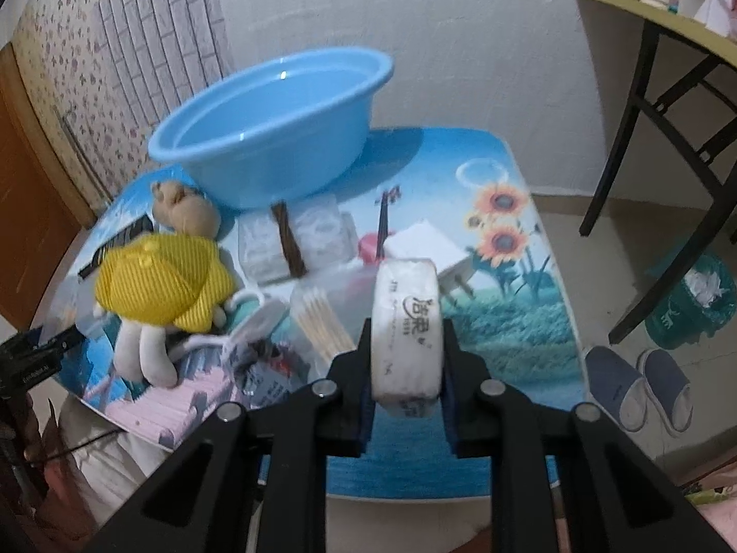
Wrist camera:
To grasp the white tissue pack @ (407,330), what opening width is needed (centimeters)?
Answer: about 2.3cm
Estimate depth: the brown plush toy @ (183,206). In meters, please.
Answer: about 0.223m
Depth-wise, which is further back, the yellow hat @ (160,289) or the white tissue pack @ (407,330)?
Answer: the yellow hat
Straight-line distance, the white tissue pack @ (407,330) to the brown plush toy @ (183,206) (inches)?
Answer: about 9.5in
